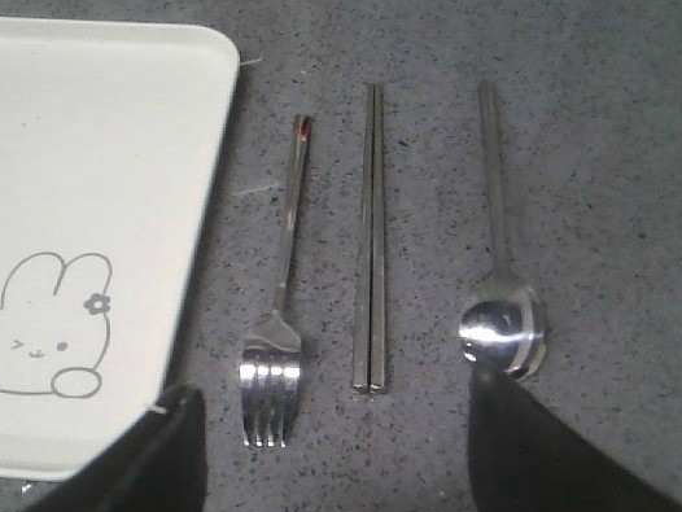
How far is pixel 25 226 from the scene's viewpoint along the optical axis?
0.311m

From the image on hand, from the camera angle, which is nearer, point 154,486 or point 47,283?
point 154,486

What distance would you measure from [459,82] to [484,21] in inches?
2.34

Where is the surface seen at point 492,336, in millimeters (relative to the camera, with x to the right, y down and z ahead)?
(65, 34, 275)

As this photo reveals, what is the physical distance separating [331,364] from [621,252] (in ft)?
0.483

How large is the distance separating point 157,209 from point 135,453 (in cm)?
24.3

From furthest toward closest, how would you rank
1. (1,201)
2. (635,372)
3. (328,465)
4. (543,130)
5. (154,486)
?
1. (543,130)
2. (1,201)
3. (635,372)
4. (328,465)
5. (154,486)

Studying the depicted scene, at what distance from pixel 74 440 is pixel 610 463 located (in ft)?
0.731

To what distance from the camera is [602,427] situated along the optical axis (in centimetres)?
25.6

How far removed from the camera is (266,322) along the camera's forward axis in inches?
10.88

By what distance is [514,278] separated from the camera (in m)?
0.288

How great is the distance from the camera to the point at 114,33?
383 millimetres

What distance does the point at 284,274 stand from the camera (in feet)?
0.969

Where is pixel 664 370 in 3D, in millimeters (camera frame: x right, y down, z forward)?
(134, 47, 270)

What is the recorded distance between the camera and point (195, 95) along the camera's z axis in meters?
0.362

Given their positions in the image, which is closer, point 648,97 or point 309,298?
point 309,298

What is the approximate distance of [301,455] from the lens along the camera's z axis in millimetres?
250

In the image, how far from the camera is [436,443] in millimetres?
253

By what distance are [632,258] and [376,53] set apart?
0.616ft

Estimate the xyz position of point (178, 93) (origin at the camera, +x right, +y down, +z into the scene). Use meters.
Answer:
(-0.093, -0.092, 0.363)

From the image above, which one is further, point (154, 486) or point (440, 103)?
point (440, 103)

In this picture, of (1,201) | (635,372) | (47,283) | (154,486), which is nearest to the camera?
(154,486)

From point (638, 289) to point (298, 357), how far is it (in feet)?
0.511
